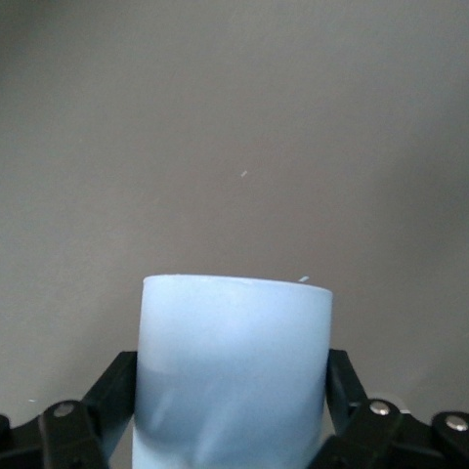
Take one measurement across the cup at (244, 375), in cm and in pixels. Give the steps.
Physical size ≈ 6.8 cm
Edges: (137, 370), (323, 380)
Size in the image = √((323 - 137)² + (380 - 370)²) = 186 px
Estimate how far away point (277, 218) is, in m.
0.47
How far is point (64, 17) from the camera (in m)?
0.44
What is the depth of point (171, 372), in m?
0.13
